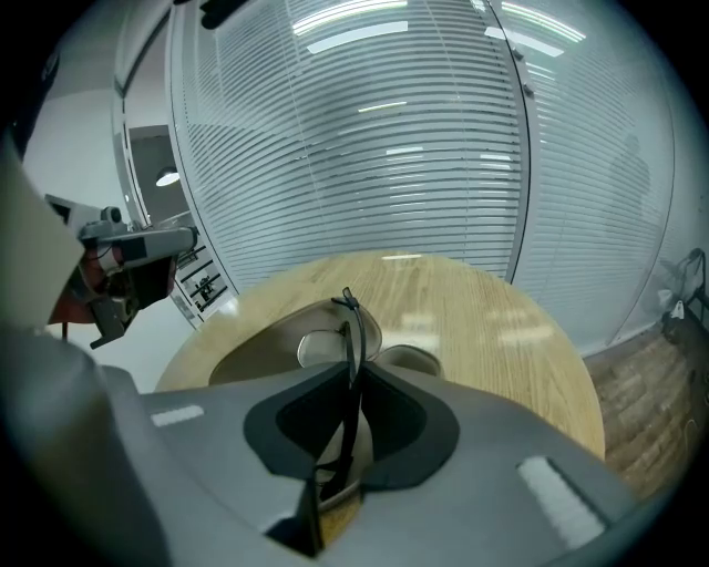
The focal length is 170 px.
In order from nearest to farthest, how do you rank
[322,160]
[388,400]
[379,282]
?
1. [388,400]
2. [379,282]
3. [322,160]

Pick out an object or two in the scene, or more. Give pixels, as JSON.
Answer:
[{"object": "case", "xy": [266, 343]}, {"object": "glasses", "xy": [322, 348]}]

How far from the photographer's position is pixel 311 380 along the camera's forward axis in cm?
7.6

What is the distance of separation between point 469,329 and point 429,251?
316 millimetres

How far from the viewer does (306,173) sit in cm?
40.6

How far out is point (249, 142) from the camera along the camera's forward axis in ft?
1.212

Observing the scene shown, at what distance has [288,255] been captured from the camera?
1.927 ft

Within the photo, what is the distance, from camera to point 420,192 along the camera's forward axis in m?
0.373

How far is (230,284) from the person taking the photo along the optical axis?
783mm

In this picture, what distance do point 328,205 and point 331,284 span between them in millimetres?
245

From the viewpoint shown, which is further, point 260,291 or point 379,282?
point 260,291

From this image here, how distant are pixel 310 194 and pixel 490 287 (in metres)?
0.486

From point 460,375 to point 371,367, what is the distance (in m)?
0.131

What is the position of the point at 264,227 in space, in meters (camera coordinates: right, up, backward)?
(-0.329, 0.200, -0.538)

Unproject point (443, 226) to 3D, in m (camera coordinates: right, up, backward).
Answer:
(0.235, 0.153, -0.407)

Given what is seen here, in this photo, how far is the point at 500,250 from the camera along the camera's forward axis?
0.398 meters

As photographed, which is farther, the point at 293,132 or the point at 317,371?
the point at 293,132

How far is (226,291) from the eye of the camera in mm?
2069
